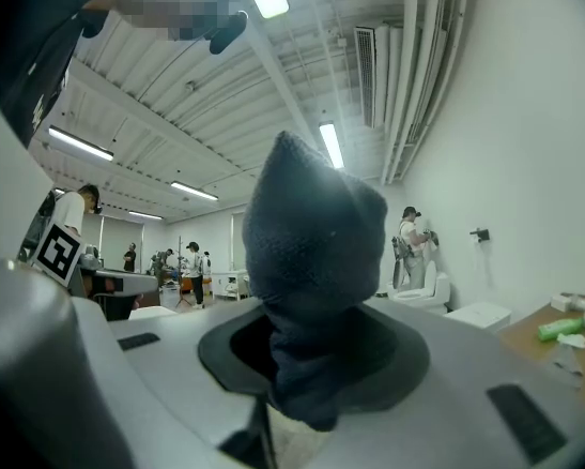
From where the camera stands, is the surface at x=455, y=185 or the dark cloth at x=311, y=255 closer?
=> The dark cloth at x=311, y=255.
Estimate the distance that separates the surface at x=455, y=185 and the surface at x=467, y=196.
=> Roughly 0.25 m.
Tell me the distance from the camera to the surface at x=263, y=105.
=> Roughly 1.59 m.
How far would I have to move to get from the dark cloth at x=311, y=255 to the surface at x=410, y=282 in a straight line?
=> Roughly 2.64 m.
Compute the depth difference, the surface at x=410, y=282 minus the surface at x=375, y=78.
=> Roughly 1.02 m.
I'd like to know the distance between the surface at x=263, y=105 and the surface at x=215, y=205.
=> Roughly 3.53 m.
